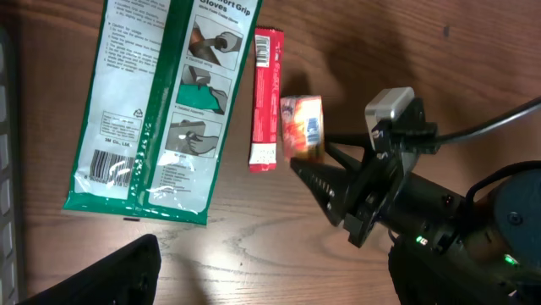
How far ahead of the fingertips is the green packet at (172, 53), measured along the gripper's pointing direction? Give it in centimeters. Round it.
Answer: 20
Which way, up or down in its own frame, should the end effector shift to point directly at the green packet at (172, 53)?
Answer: up
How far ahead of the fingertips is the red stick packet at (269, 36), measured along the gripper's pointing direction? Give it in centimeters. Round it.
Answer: 25
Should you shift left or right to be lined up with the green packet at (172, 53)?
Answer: left
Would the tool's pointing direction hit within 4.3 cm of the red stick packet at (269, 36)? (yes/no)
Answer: No.
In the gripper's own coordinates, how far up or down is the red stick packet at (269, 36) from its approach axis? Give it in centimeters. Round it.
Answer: 5 up
